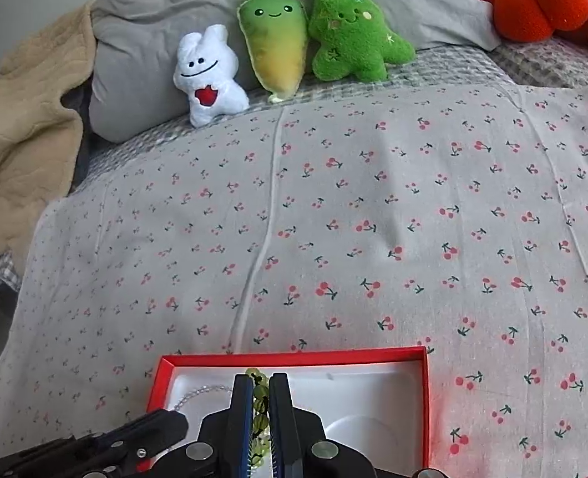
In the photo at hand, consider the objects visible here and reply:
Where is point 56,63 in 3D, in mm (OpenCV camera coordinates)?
(-637, -536, 701)

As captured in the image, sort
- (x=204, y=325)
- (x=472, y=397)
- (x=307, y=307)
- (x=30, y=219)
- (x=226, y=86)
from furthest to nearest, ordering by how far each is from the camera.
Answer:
(x=30, y=219) > (x=226, y=86) > (x=204, y=325) > (x=307, y=307) > (x=472, y=397)

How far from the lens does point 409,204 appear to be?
0.294 metres

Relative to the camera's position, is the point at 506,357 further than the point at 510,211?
No

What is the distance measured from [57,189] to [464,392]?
847 millimetres

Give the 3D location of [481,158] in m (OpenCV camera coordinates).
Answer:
(0.183, -0.085, 0.294)

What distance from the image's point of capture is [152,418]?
0.158 m

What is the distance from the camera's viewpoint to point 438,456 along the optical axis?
16.6 cm

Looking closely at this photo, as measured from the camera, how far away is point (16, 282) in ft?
2.170

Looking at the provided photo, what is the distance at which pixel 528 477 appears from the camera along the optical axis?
0.431ft

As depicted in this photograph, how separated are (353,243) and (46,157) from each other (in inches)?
30.88

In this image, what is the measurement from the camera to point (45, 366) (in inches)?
13.25

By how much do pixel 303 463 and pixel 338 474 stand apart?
0.010 m

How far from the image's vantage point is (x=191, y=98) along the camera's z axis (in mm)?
552

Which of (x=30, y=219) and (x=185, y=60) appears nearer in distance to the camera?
(x=185, y=60)

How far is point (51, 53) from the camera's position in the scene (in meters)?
0.725

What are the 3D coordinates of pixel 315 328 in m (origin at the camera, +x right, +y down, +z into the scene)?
(0.017, 0.067, 0.251)

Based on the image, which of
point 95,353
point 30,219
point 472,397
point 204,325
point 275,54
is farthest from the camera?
point 30,219

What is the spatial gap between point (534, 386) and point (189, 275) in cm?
32.1

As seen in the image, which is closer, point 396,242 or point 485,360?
point 485,360

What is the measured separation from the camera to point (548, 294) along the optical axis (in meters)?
0.205

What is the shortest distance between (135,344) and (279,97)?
43.5 centimetres

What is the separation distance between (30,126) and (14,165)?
0.563 ft
